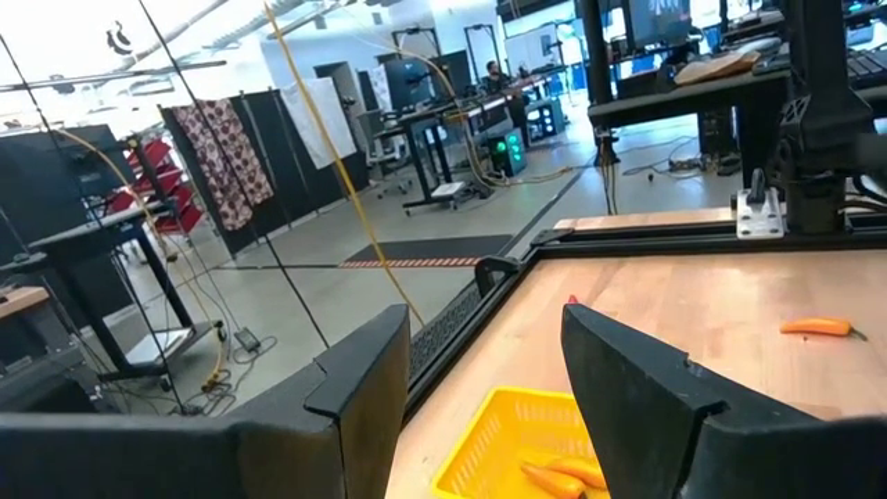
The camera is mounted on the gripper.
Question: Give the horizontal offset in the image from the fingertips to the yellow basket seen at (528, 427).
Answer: 56 mm to the right

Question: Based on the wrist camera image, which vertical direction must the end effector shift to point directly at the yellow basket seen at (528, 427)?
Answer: down

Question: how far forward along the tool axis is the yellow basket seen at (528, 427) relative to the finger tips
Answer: about 201 mm

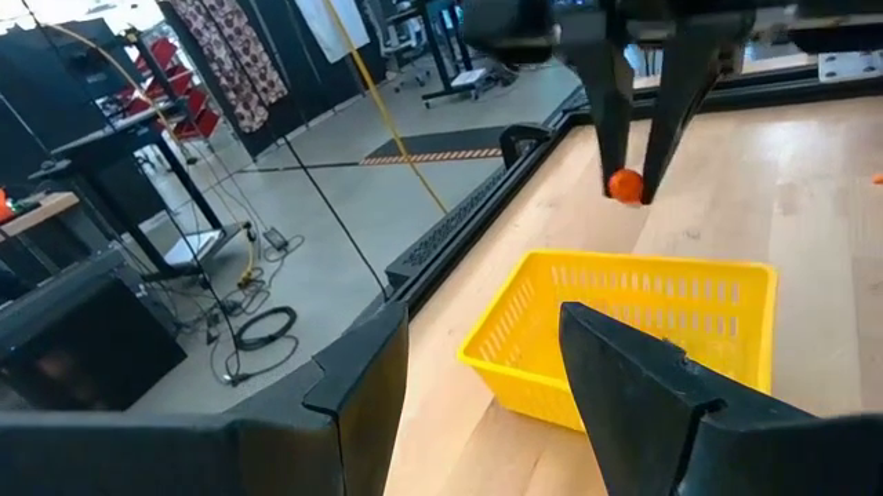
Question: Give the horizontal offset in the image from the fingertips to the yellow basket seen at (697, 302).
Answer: 143 mm to the right

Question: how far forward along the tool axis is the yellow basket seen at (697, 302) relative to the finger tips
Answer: about 149 mm

